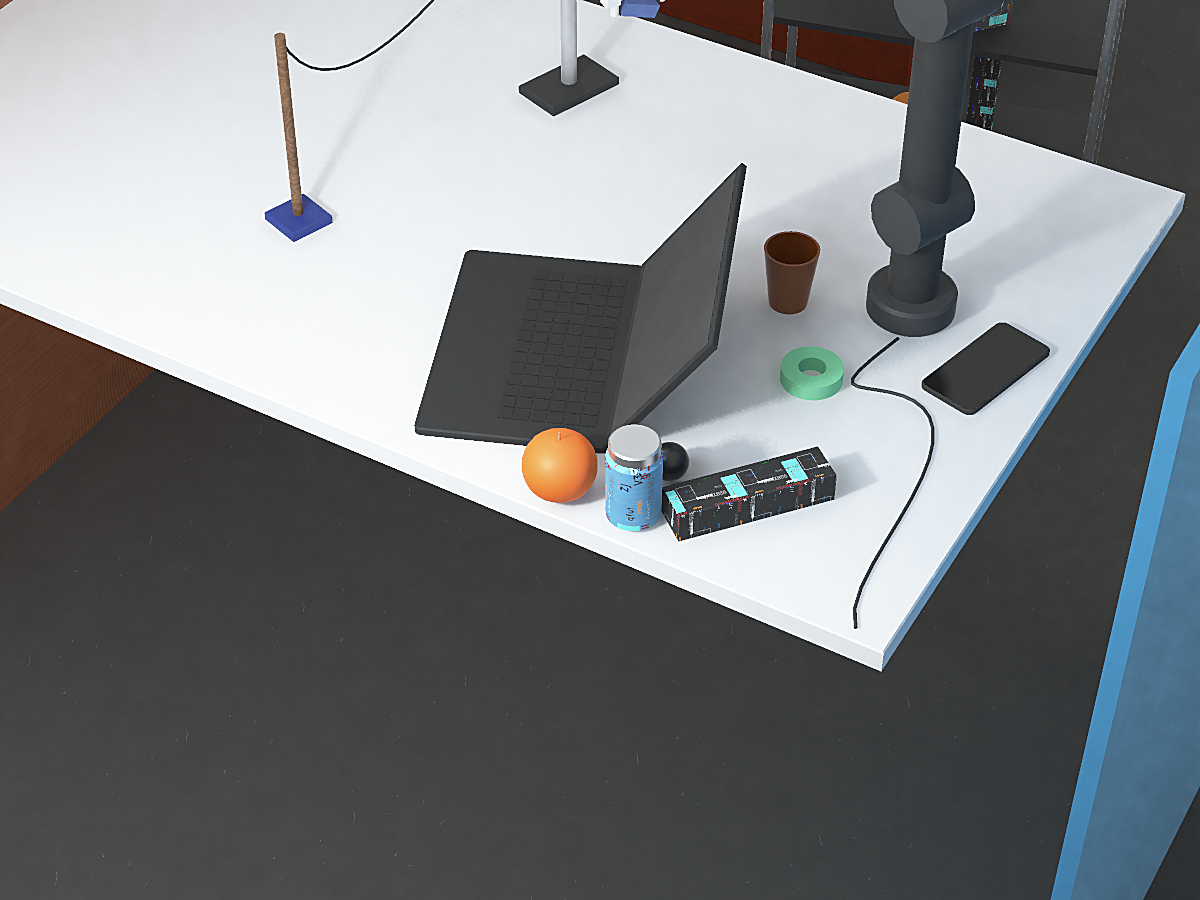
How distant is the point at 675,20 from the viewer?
4684 mm

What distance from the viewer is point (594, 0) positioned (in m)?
4.735

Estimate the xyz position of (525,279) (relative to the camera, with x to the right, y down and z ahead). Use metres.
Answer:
(-0.089, -0.203, 2.812)

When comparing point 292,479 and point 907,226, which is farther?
point 292,479

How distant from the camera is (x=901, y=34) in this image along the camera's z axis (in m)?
3.770

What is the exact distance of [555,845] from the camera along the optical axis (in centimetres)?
320.9

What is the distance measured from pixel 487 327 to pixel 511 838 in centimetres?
81.9

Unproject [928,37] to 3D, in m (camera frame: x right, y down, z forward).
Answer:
(0.345, -0.433, 2.484)

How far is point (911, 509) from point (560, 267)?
1.811 feet

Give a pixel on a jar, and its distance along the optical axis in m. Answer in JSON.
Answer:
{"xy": [634, 478], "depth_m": 2.461}

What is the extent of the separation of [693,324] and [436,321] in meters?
0.364

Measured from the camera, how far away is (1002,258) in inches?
112.76

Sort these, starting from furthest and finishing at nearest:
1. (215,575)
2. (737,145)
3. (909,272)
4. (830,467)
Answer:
(215,575)
(737,145)
(909,272)
(830,467)

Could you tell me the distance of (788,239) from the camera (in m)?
2.774

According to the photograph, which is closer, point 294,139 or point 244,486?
point 294,139

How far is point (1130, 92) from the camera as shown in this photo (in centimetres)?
451.1

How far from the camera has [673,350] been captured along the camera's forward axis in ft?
8.431

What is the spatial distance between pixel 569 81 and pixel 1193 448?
48.70 inches
